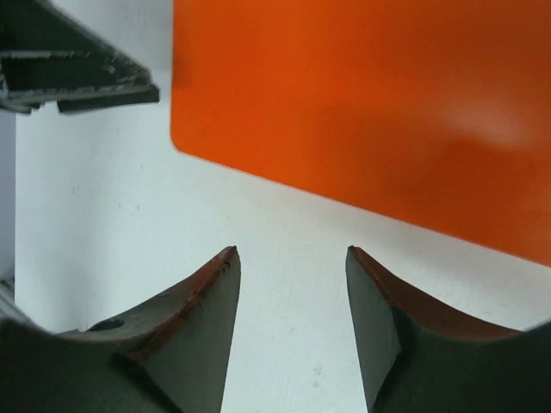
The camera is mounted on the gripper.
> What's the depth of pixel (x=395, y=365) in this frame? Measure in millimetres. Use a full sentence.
The depth of pixel (x=395, y=365) is 77 mm.
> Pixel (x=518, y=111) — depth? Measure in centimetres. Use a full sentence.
Relative to the camera, pixel (x=518, y=111) sits at a depth of 16.0 cm.
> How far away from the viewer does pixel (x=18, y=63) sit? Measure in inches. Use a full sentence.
From the lens, pixel (x=18, y=63) is about 8.7 in away.
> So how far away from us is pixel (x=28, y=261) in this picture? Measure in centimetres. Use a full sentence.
The distance between the lens and pixel (x=28, y=261) is 60.7 cm.
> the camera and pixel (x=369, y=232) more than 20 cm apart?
Yes.
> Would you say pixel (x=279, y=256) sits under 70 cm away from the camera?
Yes.
